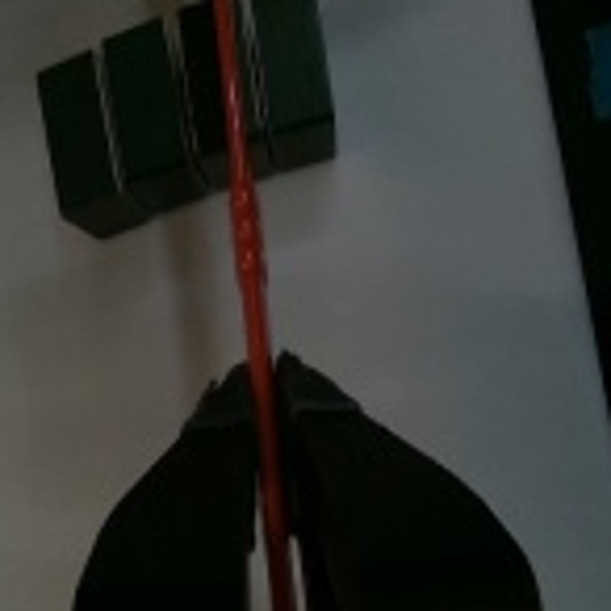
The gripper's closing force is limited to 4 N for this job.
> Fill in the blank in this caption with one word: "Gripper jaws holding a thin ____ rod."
Red
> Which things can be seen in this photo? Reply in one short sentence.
A thin red rod, a dark green block with pale cords across it, and dark gripper jaws are seen over a pale surface.
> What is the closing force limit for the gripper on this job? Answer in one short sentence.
The closing force is limited to 4 N.
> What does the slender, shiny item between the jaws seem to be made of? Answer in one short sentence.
It seems to be made of plastic or coated metal.
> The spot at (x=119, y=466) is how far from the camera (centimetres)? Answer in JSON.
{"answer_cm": 22.9}
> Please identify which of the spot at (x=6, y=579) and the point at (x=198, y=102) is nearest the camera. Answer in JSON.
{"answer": "point at (x=198, y=102)"}
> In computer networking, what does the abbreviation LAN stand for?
Local area network
